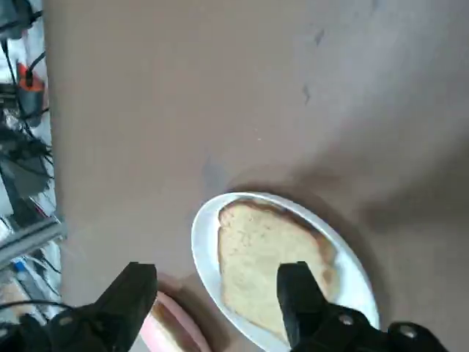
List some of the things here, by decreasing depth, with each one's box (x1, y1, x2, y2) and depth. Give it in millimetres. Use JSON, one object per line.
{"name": "metal bar", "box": [0, 217, 65, 269], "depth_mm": 626}
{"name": "orange and gray tool", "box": [17, 64, 45, 128], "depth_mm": 432}
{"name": "bread slice", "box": [218, 201, 338, 342], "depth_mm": 238}
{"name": "white oval plate", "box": [191, 192, 379, 352], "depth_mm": 207}

